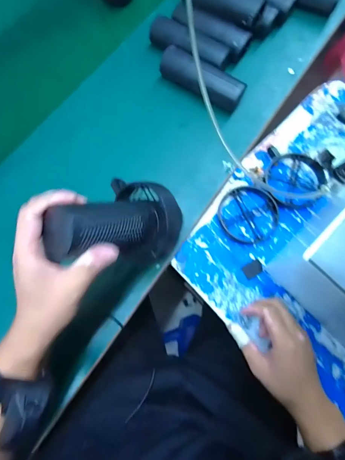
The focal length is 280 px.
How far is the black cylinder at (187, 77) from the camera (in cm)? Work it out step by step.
Opposite edges: (161, 57), (240, 100)
True span: about 17.2 cm
Span in the image = sqrt((240 - 161)^2 + (100 - 57)^2) = 90 px
Distance = focal length * true span / span in the image = 280 * 17.2 / 90 = 53.5 cm
